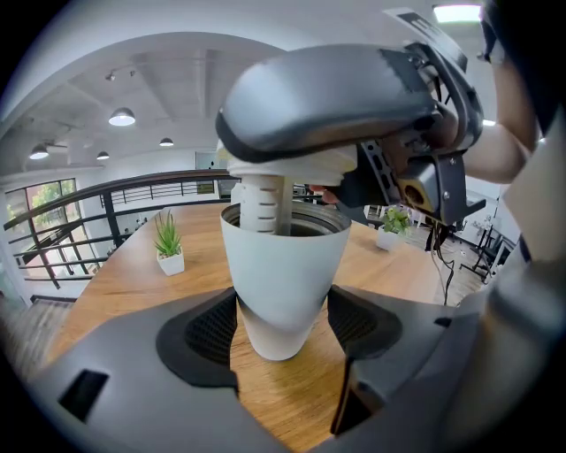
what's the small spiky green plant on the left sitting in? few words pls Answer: a white pot
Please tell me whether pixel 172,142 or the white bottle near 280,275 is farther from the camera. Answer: Pixel 172,142
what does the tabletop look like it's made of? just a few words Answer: wood, or a wood-look laminate
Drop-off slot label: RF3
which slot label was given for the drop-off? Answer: The drop-off slot label is RF3.
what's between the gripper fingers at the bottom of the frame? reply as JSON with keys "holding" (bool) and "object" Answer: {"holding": true, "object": "white tapered cup-like container"}
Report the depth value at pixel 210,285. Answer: 22.1 cm
